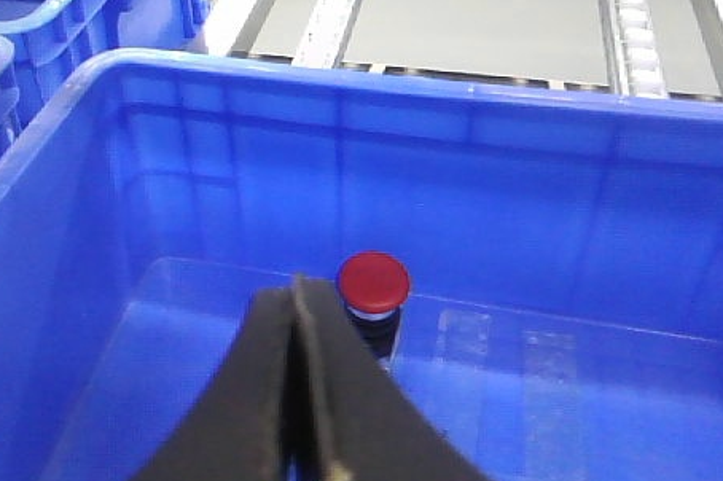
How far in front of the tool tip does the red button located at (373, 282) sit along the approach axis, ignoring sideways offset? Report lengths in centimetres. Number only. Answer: 26.8
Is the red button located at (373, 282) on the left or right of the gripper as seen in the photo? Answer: right
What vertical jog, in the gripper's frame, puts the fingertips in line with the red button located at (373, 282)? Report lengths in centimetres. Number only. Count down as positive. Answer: 15.4
